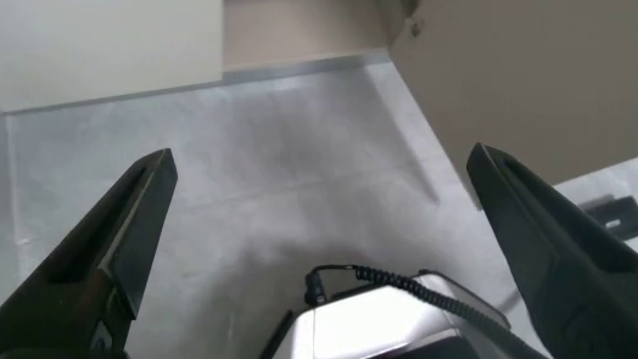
further back: pixel (x=370, y=186) or pixel (x=195, y=240): pixel (x=370, y=186)
pixel (x=283, y=269) vs pixel (x=98, y=68) nearer: pixel (x=98, y=68)
estimated 3D distance, pixel (x=283, y=269) to pixel (x=351, y=323): 25.3 cm
farther one between pixel (x=278, y=214) and pixel (x=351, y=323): pixel (x=278, y=214)
range to pixel (x=591, y=186): 103.2 cm
